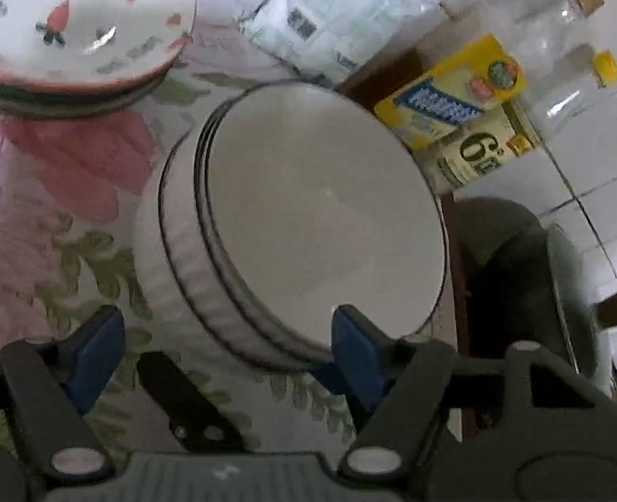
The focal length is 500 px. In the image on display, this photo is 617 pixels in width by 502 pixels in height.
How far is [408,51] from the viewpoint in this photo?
44.0 centimetres

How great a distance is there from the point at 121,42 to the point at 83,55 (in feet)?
0.088

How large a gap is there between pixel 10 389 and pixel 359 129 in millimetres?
191

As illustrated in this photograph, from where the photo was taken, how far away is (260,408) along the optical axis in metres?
0.269

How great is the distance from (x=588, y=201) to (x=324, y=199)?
0.585m

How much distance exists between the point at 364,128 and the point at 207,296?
112 mm

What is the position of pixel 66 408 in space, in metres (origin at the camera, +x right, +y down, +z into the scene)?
(-0.037, 0.026, 0.071)

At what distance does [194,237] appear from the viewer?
170 millimetres

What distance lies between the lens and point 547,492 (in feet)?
0.184

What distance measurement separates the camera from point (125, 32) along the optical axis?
0.244 m

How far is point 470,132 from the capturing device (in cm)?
47.5

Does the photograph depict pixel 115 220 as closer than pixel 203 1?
Yes

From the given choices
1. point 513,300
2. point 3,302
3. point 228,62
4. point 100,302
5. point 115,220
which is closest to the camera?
point 3,302

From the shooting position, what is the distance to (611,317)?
517mm

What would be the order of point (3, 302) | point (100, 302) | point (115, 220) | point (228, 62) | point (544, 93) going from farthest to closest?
point (544, 93)
point (228, 62)
point (115, 220)
point (100, 302)
point (3, 302)

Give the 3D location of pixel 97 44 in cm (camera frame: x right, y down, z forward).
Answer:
(-10.7, -10.7, 23.0)

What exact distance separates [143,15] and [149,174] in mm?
93

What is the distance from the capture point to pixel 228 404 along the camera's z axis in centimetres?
25.3

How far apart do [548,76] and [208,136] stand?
400 millimetres

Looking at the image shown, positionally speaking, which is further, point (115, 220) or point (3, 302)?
point (115, 220)

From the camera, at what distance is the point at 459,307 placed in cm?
51.3

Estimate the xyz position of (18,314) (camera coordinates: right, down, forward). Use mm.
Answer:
(-118, 29, 183)

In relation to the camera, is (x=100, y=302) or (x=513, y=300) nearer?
(x=100, y=302)
